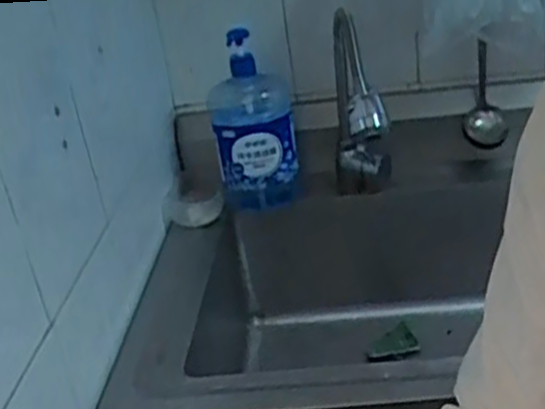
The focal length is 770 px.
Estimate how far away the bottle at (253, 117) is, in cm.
118.8
